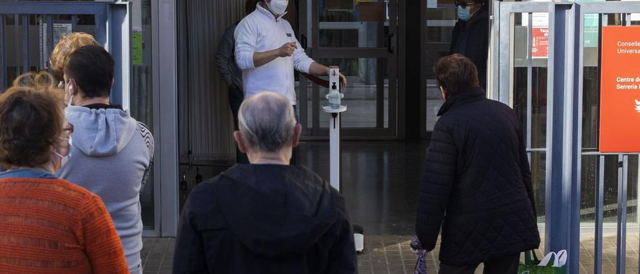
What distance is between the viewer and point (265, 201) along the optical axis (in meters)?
2.53

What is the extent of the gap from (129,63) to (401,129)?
7.17 metres

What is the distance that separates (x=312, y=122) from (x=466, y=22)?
4.26m

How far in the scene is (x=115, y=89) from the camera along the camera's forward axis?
4.46 m

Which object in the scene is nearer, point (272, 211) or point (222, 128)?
point (272, 211)

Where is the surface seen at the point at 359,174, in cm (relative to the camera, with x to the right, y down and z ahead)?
(41, 38, 950)

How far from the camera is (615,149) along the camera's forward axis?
5.11 metres

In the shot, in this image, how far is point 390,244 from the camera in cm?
676

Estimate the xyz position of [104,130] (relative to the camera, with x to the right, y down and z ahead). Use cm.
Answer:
(-74, -2, 323)

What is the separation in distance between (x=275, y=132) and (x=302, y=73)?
428cm

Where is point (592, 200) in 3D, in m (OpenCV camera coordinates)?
(2.00, 0.47, 6.84)

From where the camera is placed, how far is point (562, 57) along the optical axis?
16.8 feet

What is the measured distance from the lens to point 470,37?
7.17 metres

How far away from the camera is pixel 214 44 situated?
8.26 metres

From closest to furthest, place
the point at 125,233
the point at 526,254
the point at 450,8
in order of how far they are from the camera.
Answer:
the point at 125,233 → the point at 526,254 → the point at 450,8

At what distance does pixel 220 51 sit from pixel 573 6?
140 inches

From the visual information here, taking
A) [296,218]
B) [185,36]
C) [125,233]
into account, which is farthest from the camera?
[185,36]

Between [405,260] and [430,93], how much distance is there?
5458 millimetres

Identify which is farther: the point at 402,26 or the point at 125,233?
the point at 402,26

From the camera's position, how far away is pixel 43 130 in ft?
8.66

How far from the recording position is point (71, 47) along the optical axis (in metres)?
3.48

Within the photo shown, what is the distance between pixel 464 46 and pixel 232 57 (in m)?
1.93
